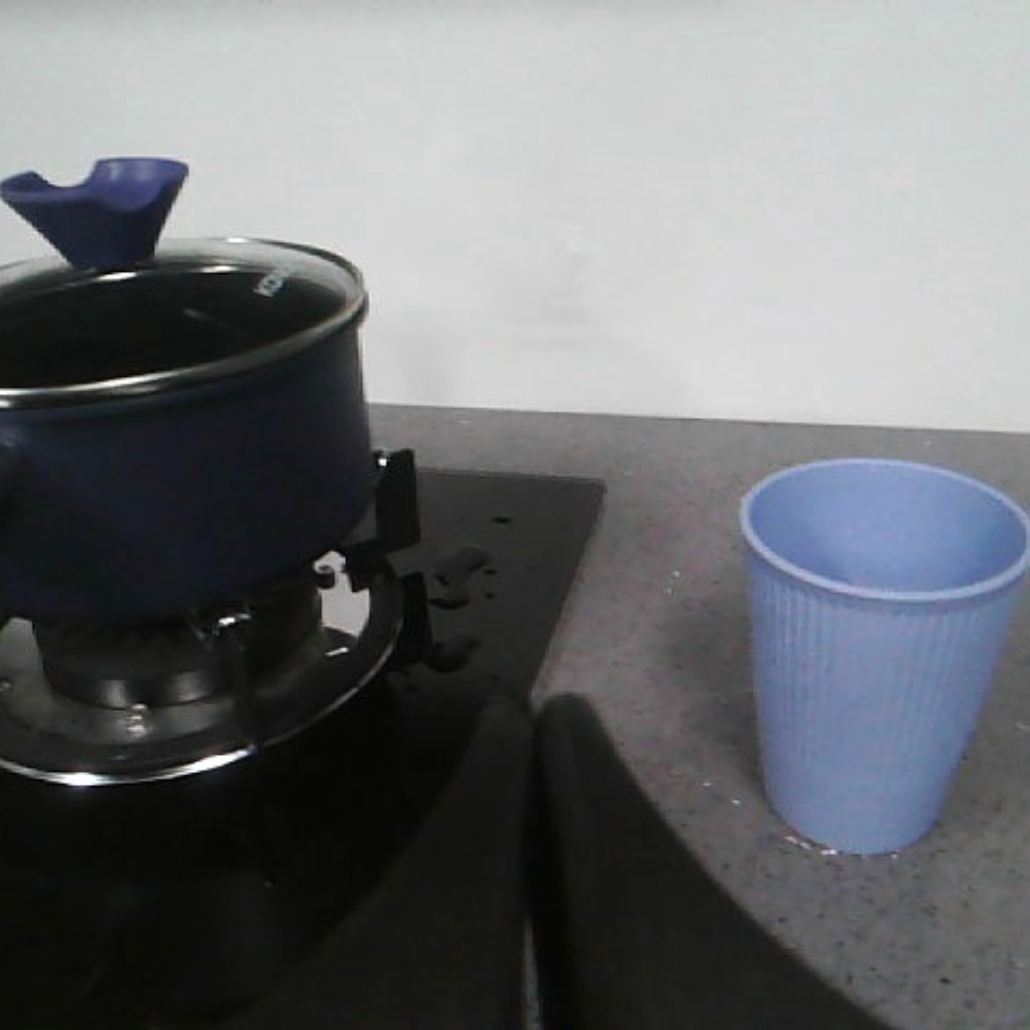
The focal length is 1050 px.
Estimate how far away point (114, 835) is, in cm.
34.0
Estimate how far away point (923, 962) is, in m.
0.292
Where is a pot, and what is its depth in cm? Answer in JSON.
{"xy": [155, 494], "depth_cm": 32.5}
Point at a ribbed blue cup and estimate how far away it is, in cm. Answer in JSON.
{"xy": [883, 646], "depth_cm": 27.6}
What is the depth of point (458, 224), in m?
0.597
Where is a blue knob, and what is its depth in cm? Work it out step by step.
Pixel: (95, 209)
Endpoints: (92, 166), (92, 271)
Span in pixels = 271 - 166 = 105 px
Actual span ≈ 3.5 cm
Distance from the camera = focal length × actual span / span in pixels = 1050 × 3.5 / 105 = 35.0 cm
